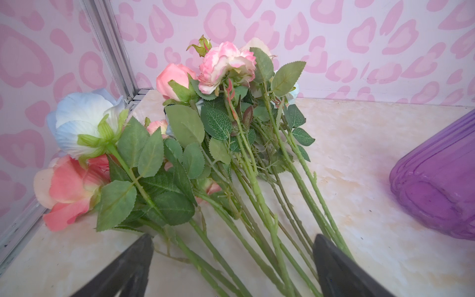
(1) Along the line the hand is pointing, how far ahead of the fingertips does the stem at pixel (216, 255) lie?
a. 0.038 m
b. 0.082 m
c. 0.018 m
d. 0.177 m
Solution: a
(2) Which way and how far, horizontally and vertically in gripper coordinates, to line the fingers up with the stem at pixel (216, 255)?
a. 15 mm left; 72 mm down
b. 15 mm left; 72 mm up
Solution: a
